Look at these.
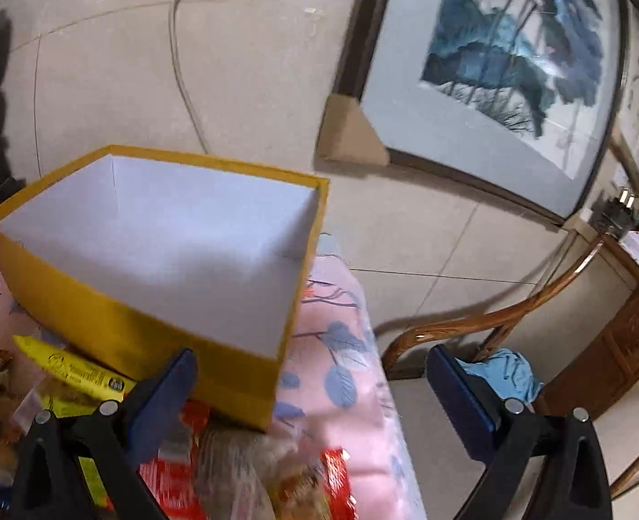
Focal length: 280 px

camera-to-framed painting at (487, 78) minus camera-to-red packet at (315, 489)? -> 15.5 cm.
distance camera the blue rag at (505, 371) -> 57.3 cm.
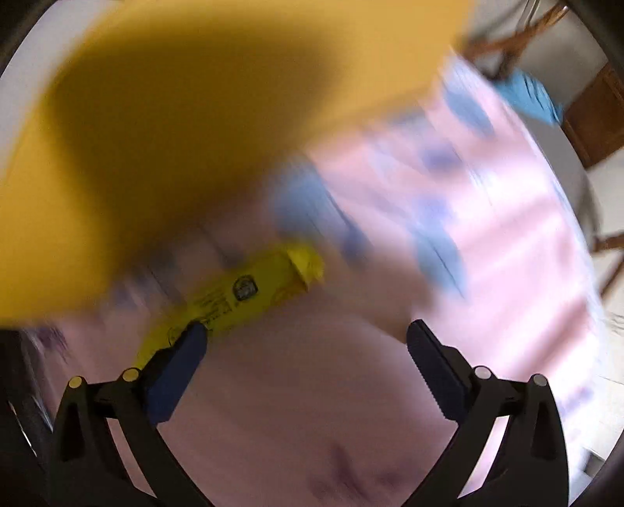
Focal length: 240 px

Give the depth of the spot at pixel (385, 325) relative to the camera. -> 12.6 cm.
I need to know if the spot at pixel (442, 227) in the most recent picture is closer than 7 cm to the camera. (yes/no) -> No.
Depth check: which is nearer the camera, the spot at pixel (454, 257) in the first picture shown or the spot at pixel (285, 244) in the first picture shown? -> The spot at pixel (285, 244) in the first picture shown.
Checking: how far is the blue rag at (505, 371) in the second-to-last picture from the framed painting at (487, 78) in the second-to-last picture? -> 67.7 cm.
